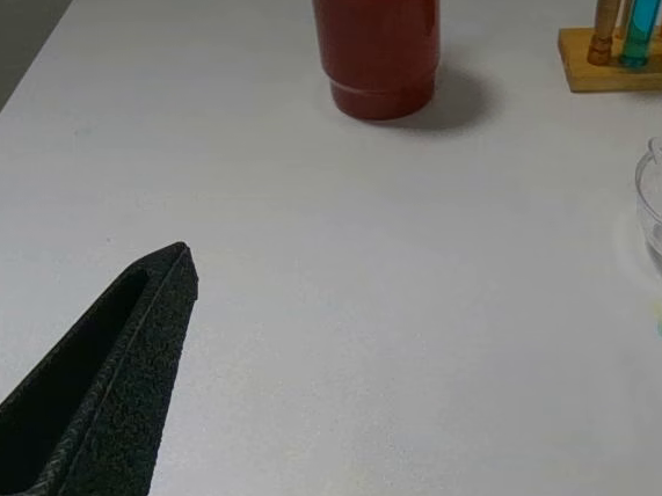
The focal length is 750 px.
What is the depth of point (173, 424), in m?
0.33
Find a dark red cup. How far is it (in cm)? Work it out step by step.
Location: (377, 23)
Edges: (317, 39), (437, 23)
Size in the image = √((437 - 317)² + (39 - 23)²) = 121 px
Physical size ≈ 7.4 cm
Depth = focal length × physical size / size in the image = 750 × 7.4 / 121 = 45.9 cm
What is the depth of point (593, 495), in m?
0.30
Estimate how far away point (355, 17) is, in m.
0.43
